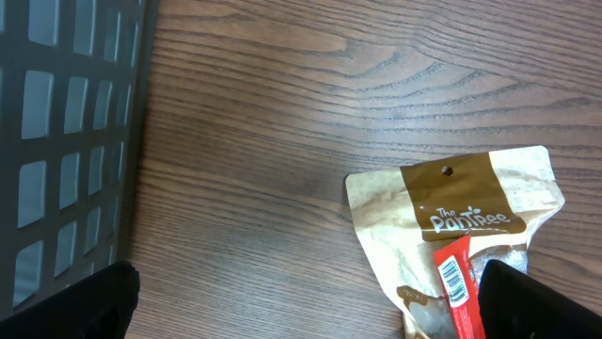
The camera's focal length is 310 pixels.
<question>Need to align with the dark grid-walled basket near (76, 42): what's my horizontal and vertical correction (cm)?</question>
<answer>left by 10.1 / up by 6.4</answer>
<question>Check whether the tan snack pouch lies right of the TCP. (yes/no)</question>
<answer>yes</answer>
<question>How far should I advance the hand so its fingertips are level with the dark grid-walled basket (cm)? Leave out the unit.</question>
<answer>7.7</answer>
